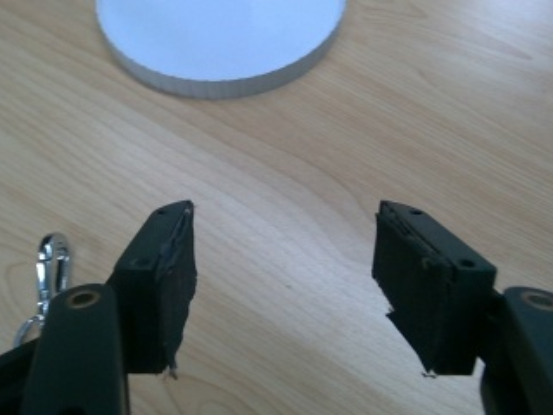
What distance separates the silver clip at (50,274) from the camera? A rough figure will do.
17 cm

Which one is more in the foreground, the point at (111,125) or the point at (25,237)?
The point at (25,237)

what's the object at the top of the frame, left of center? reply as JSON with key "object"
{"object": "round white disc with a ridged edge"}

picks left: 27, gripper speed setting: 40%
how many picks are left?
27 picks

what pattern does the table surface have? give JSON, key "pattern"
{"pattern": "wood grain"}

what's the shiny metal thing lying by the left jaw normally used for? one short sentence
It looks like a clip, normally used to fasten or hook things together.

